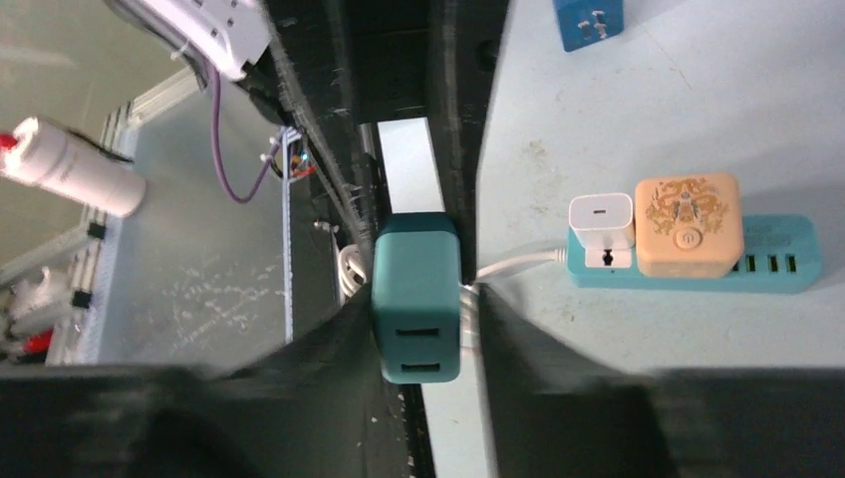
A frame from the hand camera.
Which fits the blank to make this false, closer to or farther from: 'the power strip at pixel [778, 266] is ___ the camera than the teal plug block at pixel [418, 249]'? Closer to
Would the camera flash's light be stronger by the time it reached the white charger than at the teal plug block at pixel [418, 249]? No
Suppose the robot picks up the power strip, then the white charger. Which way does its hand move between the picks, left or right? Left
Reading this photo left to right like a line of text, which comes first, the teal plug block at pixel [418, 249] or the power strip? The teal plug block
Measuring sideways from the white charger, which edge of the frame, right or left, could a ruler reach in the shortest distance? Right
